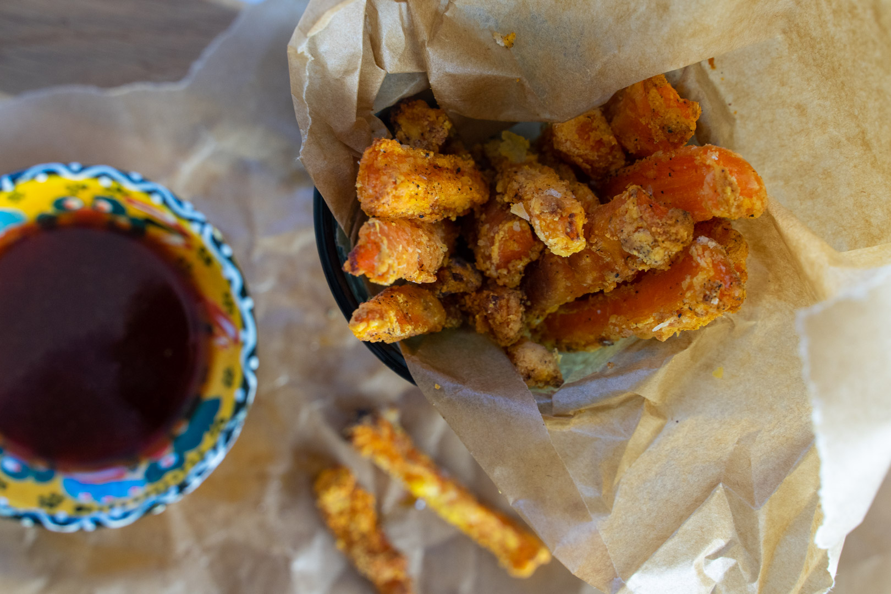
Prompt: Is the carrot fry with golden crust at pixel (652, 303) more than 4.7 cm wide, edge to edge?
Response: No.

